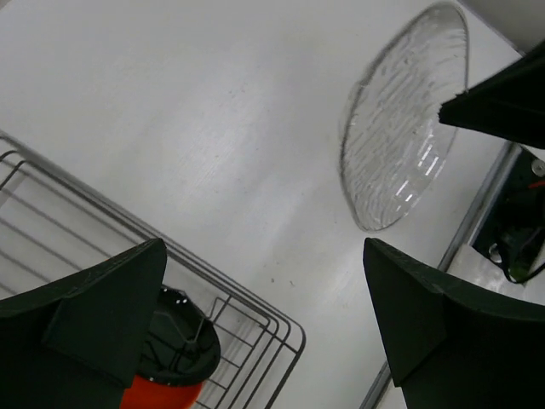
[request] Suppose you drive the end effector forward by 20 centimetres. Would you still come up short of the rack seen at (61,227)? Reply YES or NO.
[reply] NO
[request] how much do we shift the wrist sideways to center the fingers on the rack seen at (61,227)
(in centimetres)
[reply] 26.1 centimetres left
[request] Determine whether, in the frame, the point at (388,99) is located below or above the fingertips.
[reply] above
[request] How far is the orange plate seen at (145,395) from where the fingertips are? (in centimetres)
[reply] 23.9 centimetres
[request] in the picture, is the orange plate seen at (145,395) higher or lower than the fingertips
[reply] lower
